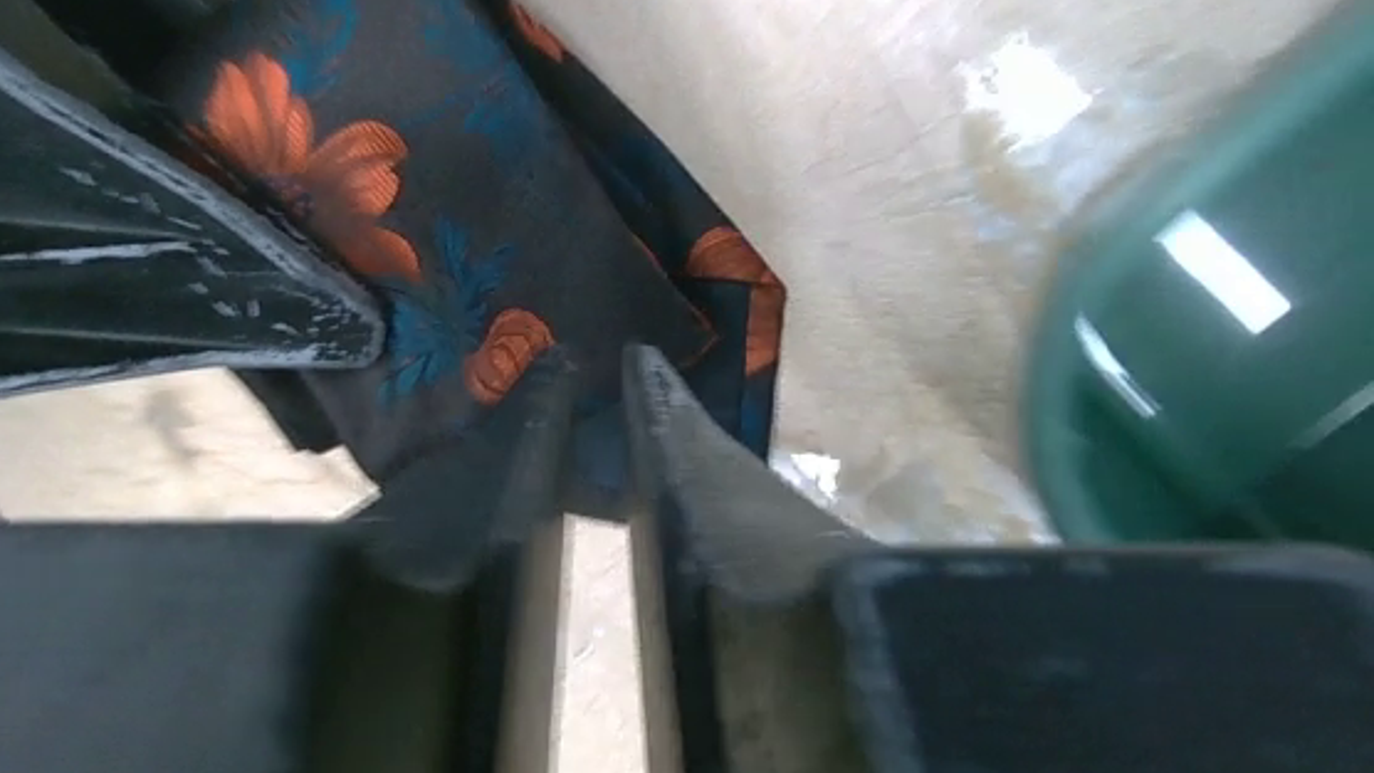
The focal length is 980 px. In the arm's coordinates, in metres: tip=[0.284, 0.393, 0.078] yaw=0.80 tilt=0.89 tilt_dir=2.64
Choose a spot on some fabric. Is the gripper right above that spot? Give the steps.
Fabric: pixel (416, 119)
Going straight down, the gripper lands at: (629, 348)
Gap right in the picture ≈ -0.028 m
Gap up in the picture ≈ 0.039 m
Picture right, in the arm's axes = (cos(yaw), sin(yaw)) = (cos(0.80), sin(0.80)) = (0.697, 0.717)
Picture up, in the arm's axes = (-sin(yaw), cos(yaw)) = (-0.717, 0.697)
Move = gap right * picture right + gap up * picture up = -0.028 * (0.697, 0.717) + 0.039 * (-0.717, 0.697) = (-0.047, 0.007) m
Goal = tip + move = (0.284, 0.393) + (-0.047, 0.007) = (0.237, 0.400) m
Distance to move = sqrt((-0.047)^2 + 0.007^2) = 0.048 m
Lined up (within 0.02 m)? 0.048 >= 0.02, so no
